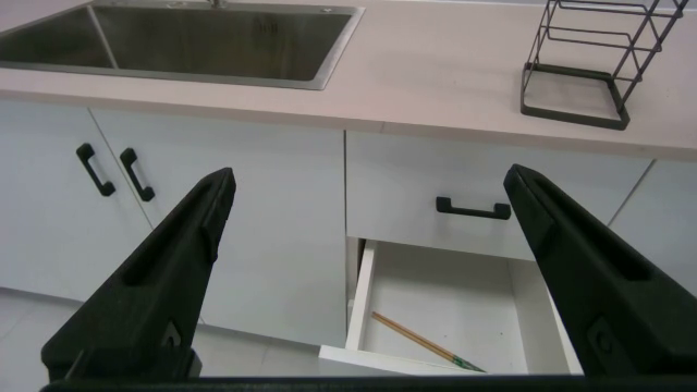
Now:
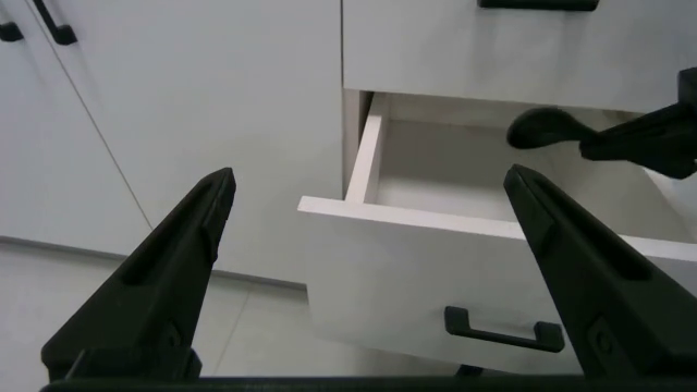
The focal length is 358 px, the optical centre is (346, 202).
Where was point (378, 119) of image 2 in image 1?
[371, 252]
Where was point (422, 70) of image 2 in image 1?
[402, 232]
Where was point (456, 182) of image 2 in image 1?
[432, 280]
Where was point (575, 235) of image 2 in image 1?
on the gripper
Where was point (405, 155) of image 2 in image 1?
[394, 253]
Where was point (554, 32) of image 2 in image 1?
[490, 221]
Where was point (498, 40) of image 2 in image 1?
[453, 222]
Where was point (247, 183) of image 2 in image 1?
[273, 282]
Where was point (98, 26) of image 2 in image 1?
[172, 190]
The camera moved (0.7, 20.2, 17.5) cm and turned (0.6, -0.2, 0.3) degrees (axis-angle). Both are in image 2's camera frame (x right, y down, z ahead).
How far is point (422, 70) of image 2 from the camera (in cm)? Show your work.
Match in image 1: (402, 232)
Lens distortion: small
Corrected for the turn = (402, 232) rotated by (-0.6, 0.2, -0.3) degrees = (404, 235)
Disparity in y = 235 - 70 = 165 px
Pixels from centre = 235 - 202 = 33 px
Depth = (focal length · move down - pixels from centre · move ahead) / disparity = (358 · 20.2 - 33 · 17.5) / 165 = (7231.6 - 577.5) / 165 = 6654.1 / 165 = 40.3 cm
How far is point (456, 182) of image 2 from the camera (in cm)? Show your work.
Match in image 1: (432, 280)
Lens distortion: small
Corrected for the turn = (432, 280) rotated by (-0.6, 0.2, -0.3) degrees = (434, 284)
Disparity in y = 284 - 182 = 102 px
Pixels from centre = 284 - 202 = 82 px
Depth = (focal length · move down - pixels from centre · move ahead) / disparity = (358 · 20.2 - 82 · 17.5) / 102 = (7231.6 - 1435) / 102 = 5796.6 / 102 = 56.8 cm
